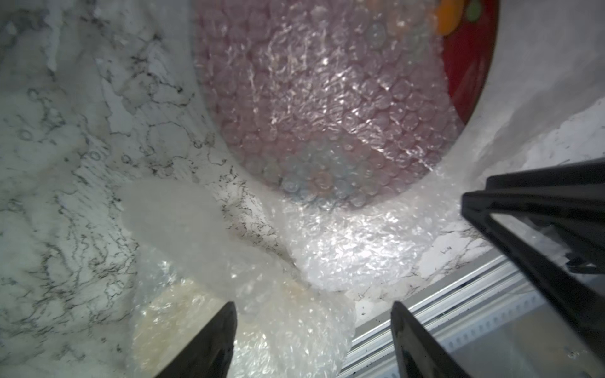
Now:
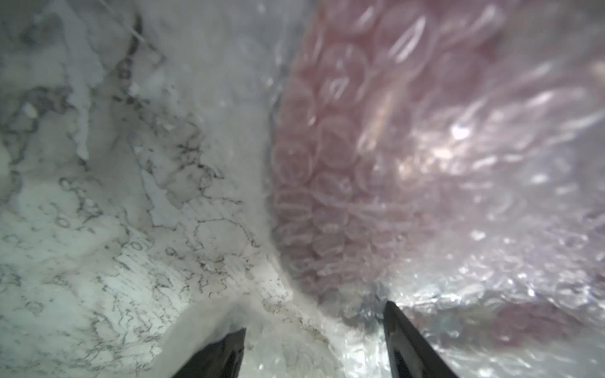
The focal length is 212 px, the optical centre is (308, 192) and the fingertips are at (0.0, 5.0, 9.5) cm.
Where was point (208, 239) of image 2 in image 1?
[158, 143]
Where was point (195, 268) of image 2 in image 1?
[148, 175]
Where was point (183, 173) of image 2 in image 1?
[136, 81]
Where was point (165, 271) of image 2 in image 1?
[121, 182]
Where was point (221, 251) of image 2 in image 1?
[170, 155]
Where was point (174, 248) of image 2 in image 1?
[129, 155]
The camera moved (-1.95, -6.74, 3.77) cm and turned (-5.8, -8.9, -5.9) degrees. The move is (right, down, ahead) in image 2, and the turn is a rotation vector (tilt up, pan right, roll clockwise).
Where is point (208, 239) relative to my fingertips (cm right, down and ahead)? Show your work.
In image 1: (158, 143)
Lens distortion: small
Corrected for the turn = (158, 143) rotated by (5.8, 8.9, 5.9) degrees = (205, 112)
Disparity in y = 112 - 239 = -127 px
Pixels from centre = 112 - 192 = -80 px
Depth = (focal length · move down - pixels from centre · move ahead) / disparity = (212 · (-6.74) - (-80) · 3.77) / (-127) = (-1428.88 - (-301.6)) / (-127) = -1127.28 / (-127) = 8.9 cm
Right of the camera ≈ -4.2 cm
Down from the camera ≈ 1.8 cm
Offset = (right, down, depth) - fingertips = (-4.2, 1.8, 8.9) - (0.0, 5.0, 9.5) = (-4.2, -3.2, -0.6) cm
Between the fingers? no
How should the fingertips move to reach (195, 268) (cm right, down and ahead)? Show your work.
In image 1: (148, 175)
Lens distortion: small
Corrected for the turn = (148, 175) rotated by (5.8, 8.9, 5.9) degrees = (196, 142)
Disparity in y = 142 - 268 = -126 px
Pixels from centre = 142 - 192 = -50 px
Depth = (focal length · move down - pixels from centre · move ahead) / disparity = (212 · (-6.74) - (-50) · 3.77) / (-126) = (-1428.88 - (-188.5)) / (-126) = -1240.38 / (-126) = 9.8 cm
Right of the camera ≈ -5.3 cm
Down from the camera ≈ 3.3 cm
Offset = (right, down, depth) - fingertips = (-5.3, 3.3, 9.8) - (0.0, 5.0, 9.5) = (-5.3, -1.7, 0.3) cm
Between the fingers? no
